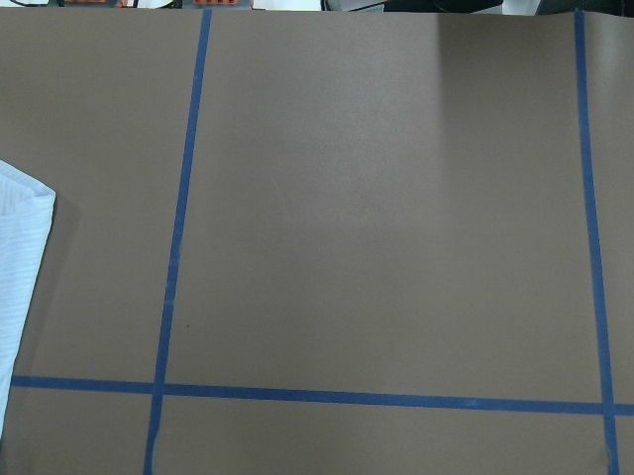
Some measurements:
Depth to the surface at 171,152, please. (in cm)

Around 46.8 centimeters.

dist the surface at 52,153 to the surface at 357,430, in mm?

Around 407 millimeters.

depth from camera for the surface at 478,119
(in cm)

Around 46.7 centimeters.

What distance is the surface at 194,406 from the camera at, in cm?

Around 41.1 centimeters.

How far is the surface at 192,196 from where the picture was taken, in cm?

Around 45.7 centimeters.

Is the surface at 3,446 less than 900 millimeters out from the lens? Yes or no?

Yes.

